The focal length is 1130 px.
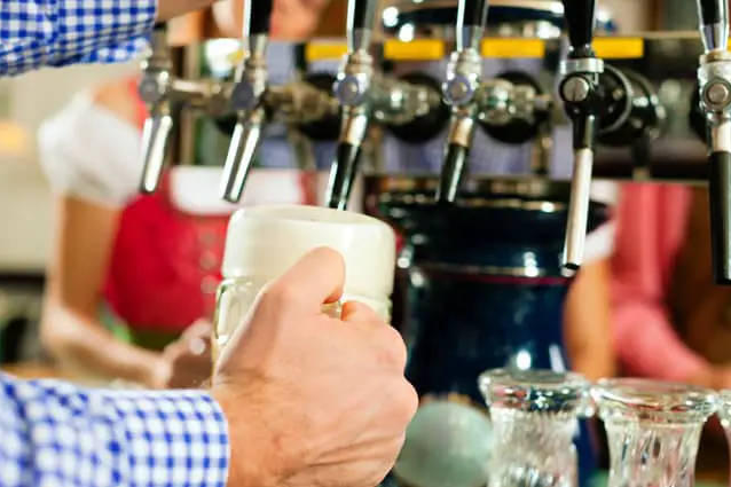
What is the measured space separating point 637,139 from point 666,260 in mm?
1576

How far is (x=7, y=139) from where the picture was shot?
15.6ft

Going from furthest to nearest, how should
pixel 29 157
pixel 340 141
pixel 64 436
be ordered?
pixel 29 157
pixel 340 141
pixel 64 436

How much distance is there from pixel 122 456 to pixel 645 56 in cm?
49

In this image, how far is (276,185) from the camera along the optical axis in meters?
2.01

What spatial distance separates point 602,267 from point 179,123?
0.99 meters

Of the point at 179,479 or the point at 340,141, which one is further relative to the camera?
the point at 340,141

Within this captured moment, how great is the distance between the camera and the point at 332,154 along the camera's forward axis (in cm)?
93

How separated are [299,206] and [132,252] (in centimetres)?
142

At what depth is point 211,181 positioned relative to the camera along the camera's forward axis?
2033 mm

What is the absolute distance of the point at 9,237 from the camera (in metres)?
4.78

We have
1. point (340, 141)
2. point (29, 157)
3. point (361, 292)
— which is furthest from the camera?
point (29, 157)

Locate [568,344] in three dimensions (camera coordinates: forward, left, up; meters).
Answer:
(1.79, -0.32, -0.16)

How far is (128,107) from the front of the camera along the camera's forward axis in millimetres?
2000

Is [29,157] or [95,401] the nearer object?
[95,401]

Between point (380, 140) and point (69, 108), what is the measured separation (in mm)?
1285

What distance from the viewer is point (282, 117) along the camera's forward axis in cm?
90

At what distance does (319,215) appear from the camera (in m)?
0.67

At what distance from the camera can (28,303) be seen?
14.1 ft

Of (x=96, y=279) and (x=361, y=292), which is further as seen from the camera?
(x=96, y=279)

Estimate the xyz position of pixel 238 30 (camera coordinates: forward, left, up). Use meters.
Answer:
(1.13, 0.13, 0.21)

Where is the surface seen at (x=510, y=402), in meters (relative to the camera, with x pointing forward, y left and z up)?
(0.71, -0.09, -0.10)

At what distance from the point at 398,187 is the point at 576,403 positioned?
0.38m
